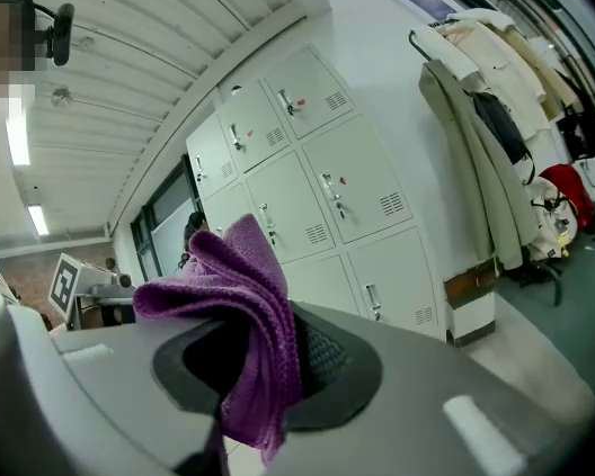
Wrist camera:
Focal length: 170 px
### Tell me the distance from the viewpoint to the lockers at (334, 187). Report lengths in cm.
62.3 centimeters

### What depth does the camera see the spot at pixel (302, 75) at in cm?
56.7 centimeters

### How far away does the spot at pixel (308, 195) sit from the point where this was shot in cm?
66.0 centimeters

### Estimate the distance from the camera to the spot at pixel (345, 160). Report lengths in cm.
59.3 centimeters

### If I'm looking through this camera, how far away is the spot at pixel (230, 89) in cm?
120.3 centimeters

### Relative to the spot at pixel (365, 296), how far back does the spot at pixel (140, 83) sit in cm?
17.2 centimeters

